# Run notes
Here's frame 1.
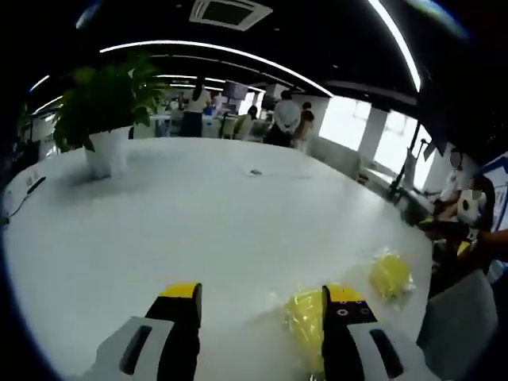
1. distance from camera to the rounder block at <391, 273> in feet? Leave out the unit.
0.6
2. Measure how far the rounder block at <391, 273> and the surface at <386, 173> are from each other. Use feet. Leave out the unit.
13.2
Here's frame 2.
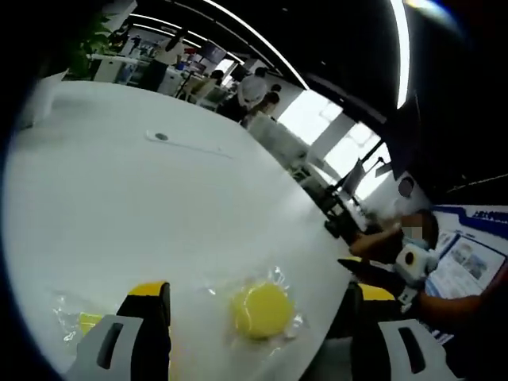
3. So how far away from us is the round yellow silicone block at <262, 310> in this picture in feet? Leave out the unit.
0.6
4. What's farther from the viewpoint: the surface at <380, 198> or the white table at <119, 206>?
surface at <380, 198>
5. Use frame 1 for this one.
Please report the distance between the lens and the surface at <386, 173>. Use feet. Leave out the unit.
10.1
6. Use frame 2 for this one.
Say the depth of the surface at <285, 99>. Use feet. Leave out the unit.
14.3
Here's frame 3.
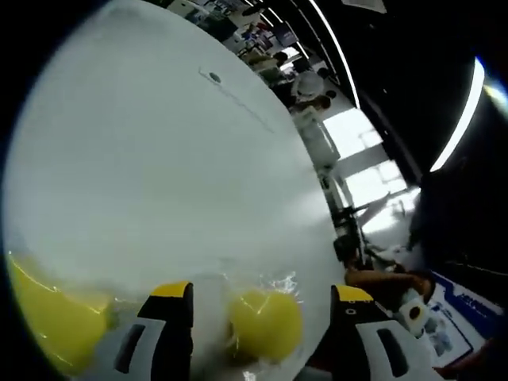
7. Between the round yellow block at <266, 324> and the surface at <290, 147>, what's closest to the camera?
round yellow block at <266, 324>
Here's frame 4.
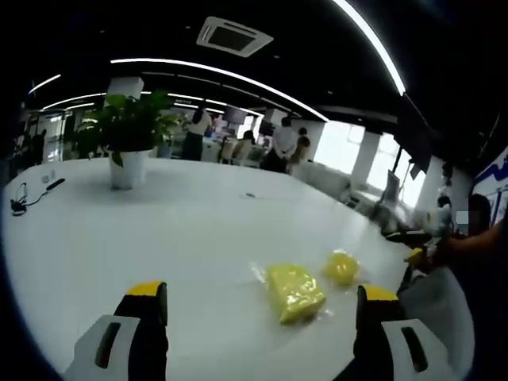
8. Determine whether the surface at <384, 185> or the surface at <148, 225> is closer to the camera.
surface at <148, 225>
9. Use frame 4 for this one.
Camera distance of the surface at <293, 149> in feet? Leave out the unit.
8.8
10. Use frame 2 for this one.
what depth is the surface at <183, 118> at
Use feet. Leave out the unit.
1.8
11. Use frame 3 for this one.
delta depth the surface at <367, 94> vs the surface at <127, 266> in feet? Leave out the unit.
9.2
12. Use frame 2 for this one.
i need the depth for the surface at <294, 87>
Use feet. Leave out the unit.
13.6
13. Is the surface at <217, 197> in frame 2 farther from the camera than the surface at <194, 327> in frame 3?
Yep
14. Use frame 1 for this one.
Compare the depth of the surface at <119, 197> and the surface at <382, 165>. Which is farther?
surface at <382, 165>
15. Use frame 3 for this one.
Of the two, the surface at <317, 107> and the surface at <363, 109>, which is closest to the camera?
surface at <317, 107>
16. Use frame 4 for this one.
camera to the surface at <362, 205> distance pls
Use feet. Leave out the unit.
6.4
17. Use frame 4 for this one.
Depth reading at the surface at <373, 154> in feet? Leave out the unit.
11.5
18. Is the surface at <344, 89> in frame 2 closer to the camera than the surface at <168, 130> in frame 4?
Nope
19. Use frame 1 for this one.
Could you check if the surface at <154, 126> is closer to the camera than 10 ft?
Yep
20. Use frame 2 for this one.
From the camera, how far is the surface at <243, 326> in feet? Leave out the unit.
0.5
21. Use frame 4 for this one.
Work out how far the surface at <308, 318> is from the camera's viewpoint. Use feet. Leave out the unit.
0.7
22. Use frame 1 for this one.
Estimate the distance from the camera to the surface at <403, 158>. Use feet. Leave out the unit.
9.0
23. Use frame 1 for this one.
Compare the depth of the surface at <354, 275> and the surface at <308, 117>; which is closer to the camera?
surface at <354, 275>
